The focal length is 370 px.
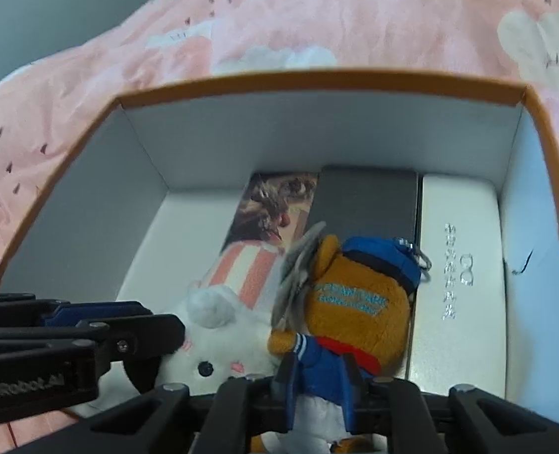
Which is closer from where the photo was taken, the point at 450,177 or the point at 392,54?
the point at 450,177

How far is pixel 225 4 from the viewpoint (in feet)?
1.961

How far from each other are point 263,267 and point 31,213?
158 millimetres

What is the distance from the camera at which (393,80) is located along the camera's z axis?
0.661 feet

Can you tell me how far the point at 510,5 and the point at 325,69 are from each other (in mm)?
282

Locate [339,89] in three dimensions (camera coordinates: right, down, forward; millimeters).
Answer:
(35, -86, 219)

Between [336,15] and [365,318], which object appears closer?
[365,318]

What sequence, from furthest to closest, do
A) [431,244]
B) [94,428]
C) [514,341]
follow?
1. [431,244]
2. [514,341]
3. [94,428]

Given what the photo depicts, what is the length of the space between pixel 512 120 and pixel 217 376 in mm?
221

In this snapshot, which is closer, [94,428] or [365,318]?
[94,428]

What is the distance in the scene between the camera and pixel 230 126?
0.873ft

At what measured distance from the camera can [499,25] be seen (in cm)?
30.0

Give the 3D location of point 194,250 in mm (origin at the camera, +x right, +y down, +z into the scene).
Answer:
(-69, 18, 297)

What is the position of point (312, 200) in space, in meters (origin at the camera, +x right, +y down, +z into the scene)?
(0.024, -0.019, 0.270)

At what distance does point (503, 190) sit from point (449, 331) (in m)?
0.117

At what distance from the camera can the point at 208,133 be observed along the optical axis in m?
0.278

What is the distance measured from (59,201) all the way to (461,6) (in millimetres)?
382

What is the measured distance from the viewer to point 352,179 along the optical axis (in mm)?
260

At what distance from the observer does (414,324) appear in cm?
19.0

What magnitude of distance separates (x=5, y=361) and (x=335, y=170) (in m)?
0.238

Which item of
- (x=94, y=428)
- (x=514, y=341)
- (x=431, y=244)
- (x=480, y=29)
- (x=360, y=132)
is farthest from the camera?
(x=480, y=29)

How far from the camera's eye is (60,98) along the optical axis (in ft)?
1.465

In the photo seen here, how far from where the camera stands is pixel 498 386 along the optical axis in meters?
0.160
